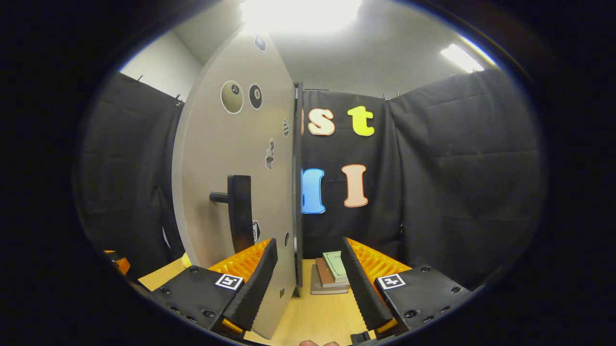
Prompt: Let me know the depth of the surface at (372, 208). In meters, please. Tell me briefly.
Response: It's roughly 0.938 m from the lens.

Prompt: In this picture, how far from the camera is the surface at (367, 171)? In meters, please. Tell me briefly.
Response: Looks like 0.971 m.

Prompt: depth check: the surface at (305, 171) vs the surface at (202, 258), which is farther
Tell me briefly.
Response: The surface at (305, 171), by depth.

